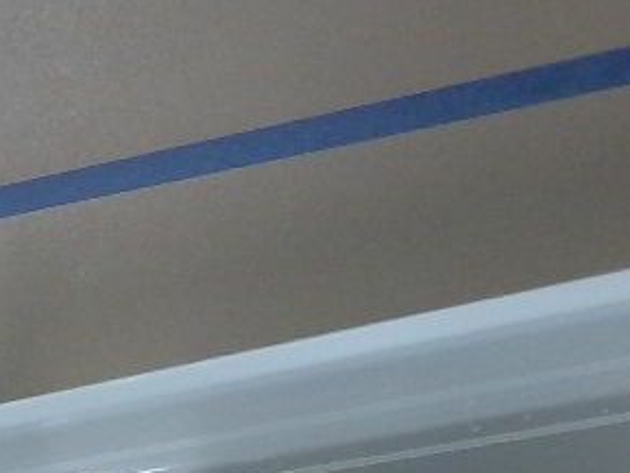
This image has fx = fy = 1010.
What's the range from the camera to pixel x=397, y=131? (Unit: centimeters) 27.6
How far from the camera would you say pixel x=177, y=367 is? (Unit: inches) 10.8
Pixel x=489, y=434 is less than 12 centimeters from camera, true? no
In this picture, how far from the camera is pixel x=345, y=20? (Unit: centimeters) 28.7
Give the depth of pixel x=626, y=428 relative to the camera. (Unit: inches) 9.7
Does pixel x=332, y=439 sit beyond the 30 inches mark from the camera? no
